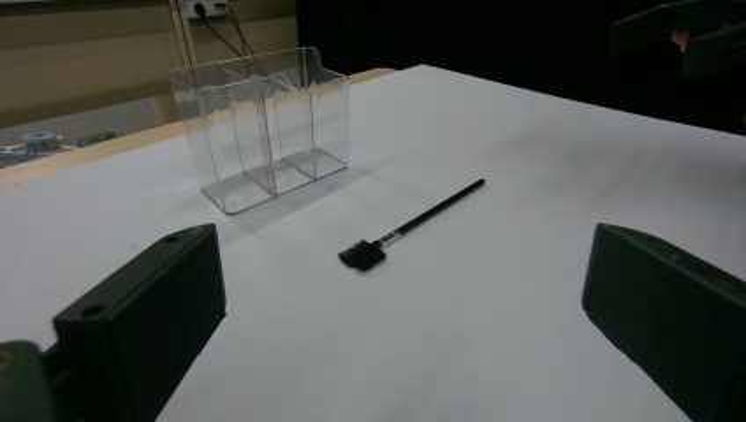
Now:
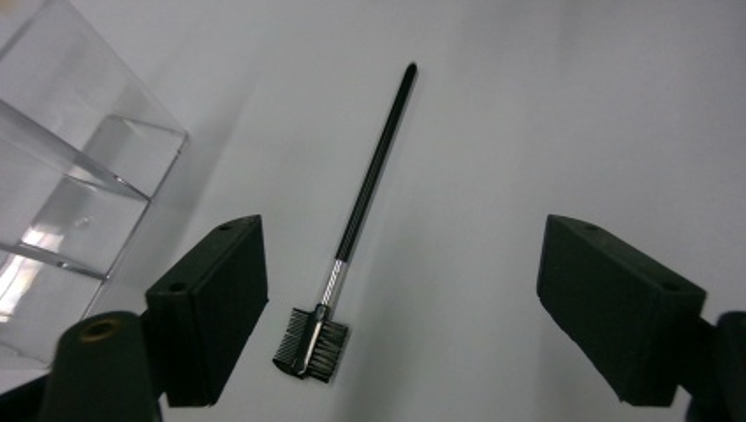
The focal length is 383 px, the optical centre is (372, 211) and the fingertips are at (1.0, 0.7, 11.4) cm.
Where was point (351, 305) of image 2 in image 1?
[394, 250]
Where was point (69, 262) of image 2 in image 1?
[261, 185]
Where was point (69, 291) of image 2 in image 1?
[255, 193]
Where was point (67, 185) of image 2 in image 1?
[281, 162]
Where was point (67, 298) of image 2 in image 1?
[252, 195]
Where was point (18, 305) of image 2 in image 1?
[232, 187]
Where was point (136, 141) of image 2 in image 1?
[321, 160]
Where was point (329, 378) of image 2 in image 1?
[364, 272]
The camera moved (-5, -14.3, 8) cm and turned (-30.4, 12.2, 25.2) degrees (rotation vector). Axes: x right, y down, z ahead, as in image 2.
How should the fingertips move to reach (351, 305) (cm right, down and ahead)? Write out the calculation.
In image 1: (394, 250)
Lens distortion: small
Corrected for the turn = (394, 250) rotated by (30.4, -12.2, -25.2) degrees = (279, 46)
Disparity in y = 46 - 305 = -259 px
Pixels from centre = 46 - 211 = -165 px
Depth = (focal length * move down - pixels from centre * move ahead) / disparity = (383 * (-14.3) - (-165) * 8) / (-259) = (-5476.9 - (-1320)) / (-259) = -4156.9 / (-259) = 16.0 cm
Right of the camera = (x - centre x) * depth / focal length = (351 - 372) * 16.0 / 383 = -0.9 cm
Down from the camera = (y - centre y) * depth / focal length = (305 - 211) * 16.0 / 383 = 3.9 cm
Offset = (right, down, depth) - fingertips = (-0.9, 3.9, 16.0) - (1.0, 0.7, 11.4) = (-1.9, 3.2, 4.6) cm
If I closed now, would that point be between the fingertips? no
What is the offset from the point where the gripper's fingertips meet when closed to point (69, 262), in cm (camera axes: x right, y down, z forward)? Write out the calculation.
In image 1: (261, 185)
Lens distortion: small
Corrected for the turn = (261, 185) rotated by (30.4, -12.2, -25.2) degrees = (85, 35)
Disparity in y = 35 - 262 = -227 px
Pixels from centre = 35 - 211 = -176 px
Depth = (focal length * move down - pixels from centre * move ahead) / disparity = (383 * (-14.3) - (-176) * 8) / (-227) = (-5476.9 - (-1408)) / (-227) = -4068.9 / (-227) = 17.9 cm
Right of the camera = (x - centre x) * depth / focal length = (69 - 372) * 17.9 / 383 = -14.2 cm
Down from the camera = (y - centre y) * depth / focal length = (262 - 211) * 17.9 / 383 = 2.4 cm
Offset = (right, down, depth) - fingertips = (-14.2, 2.4, 17.9) - (1.0, 0.7, 11.4) = (-15.2, 1.7, 6.5) cm
If I closed now, would that point be between the fingertips? no
